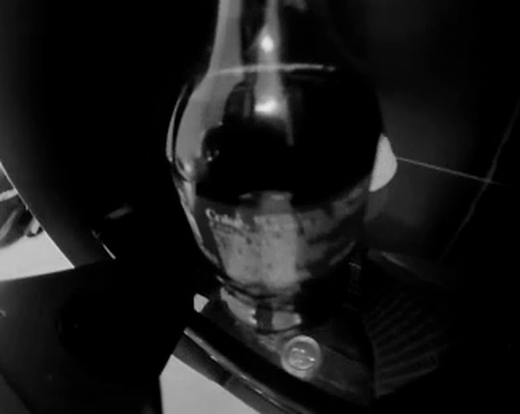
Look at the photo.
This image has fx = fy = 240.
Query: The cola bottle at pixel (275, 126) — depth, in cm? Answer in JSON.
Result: {"result_cm": 4.9}
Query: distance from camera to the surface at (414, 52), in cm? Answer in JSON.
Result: {"result_cm": 16.4}
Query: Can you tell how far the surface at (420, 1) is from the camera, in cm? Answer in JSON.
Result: {"result_cm": 13.1}
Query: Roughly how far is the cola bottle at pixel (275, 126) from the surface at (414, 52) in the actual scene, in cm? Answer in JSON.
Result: {"result_cm": 21.3}
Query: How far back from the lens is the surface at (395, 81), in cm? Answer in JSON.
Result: {"result_cm": 19.2}
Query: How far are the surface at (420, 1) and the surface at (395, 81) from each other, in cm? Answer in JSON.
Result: {"result_cm": 8.0}
